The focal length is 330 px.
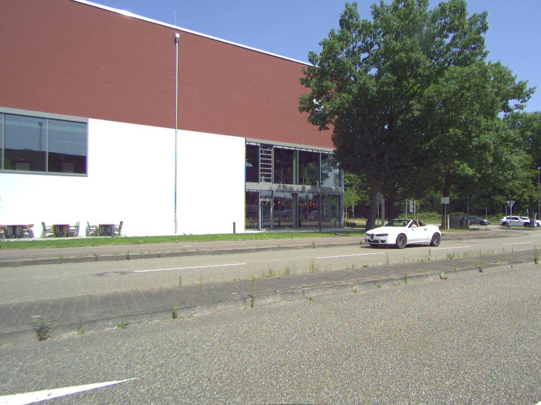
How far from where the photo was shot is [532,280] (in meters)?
6.43

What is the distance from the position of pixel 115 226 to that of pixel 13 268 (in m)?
13.0

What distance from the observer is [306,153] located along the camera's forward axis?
33.3m

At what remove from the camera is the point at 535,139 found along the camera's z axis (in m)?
75.4

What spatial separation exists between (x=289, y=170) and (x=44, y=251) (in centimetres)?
2442

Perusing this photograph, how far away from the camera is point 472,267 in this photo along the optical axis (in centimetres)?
746

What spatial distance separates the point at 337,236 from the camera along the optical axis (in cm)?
1891

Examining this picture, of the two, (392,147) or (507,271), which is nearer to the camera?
(507,271)

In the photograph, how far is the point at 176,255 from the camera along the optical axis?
12.3 meters

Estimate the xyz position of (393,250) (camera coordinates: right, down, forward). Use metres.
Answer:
(4.67, 1.76, 12.28)

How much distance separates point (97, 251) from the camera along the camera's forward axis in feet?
40.1

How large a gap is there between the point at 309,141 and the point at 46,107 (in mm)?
19094

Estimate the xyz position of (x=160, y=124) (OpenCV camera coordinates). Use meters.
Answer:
(-7.66, -5.31, 23.98)

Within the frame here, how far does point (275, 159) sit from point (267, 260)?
24.8m

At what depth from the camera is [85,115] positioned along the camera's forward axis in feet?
71.9

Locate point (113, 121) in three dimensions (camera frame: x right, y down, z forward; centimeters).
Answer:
(-1025, -511, 2260)

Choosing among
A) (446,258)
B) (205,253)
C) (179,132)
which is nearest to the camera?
(446,258)

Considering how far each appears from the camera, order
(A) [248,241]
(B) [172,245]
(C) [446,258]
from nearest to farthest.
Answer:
(C) [446,258] → (B) [172,245] → (A) [248,241]

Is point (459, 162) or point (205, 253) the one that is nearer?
point (205, 253)

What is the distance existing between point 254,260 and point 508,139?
114 feet

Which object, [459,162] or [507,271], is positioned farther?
[459,162]

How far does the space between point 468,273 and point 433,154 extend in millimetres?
17321

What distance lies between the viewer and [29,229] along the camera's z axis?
67.1ft
